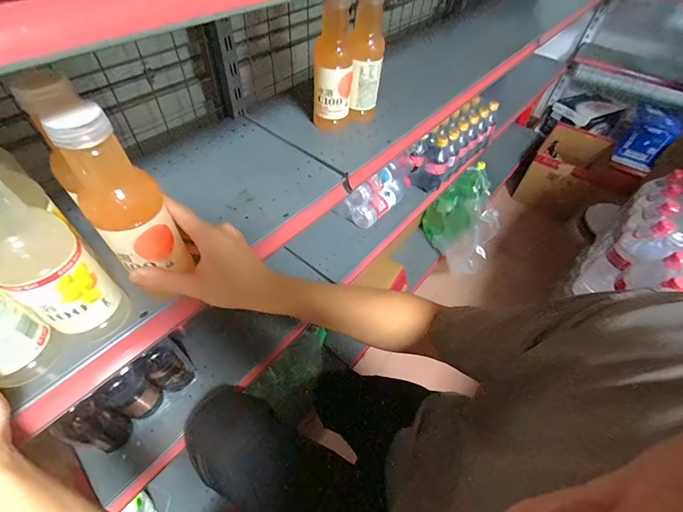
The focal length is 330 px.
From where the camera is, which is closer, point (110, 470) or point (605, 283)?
point (110, 470)

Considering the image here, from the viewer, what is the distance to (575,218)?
1931 millimetres

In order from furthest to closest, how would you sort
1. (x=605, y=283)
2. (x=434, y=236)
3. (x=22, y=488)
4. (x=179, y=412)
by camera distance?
(x=434, y=236), (x=605, y=283), (x=179, y=412), (x=22, y=488)

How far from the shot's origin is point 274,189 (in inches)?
19.65

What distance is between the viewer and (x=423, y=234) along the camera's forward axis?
1399 millimetres

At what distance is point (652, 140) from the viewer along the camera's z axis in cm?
181.9

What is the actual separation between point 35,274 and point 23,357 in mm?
90

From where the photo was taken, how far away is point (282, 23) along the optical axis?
0.633 meters

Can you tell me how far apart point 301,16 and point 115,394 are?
2.473 feet

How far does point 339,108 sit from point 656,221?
91.4cm

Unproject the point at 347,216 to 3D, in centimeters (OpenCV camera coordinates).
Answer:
(1.6, -10.6, 89.3)

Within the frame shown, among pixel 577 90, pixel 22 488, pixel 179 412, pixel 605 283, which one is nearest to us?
pixel 22 488

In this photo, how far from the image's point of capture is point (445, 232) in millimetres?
1338

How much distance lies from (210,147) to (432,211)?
3.155ft

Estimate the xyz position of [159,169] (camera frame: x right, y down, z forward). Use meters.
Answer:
(-0.275, -0.131, 0.505)

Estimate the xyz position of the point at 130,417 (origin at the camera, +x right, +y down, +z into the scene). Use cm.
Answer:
(-34.9, 26.7, 55.1)

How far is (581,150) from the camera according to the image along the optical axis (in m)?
1.922

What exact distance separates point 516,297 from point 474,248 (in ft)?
0.955

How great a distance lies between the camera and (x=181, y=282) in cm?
34.3

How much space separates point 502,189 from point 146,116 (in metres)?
1.956

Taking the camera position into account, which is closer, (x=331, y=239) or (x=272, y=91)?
(x=272, y=91)

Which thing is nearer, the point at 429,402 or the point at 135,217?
the point at 135,217

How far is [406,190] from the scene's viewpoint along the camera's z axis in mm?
962
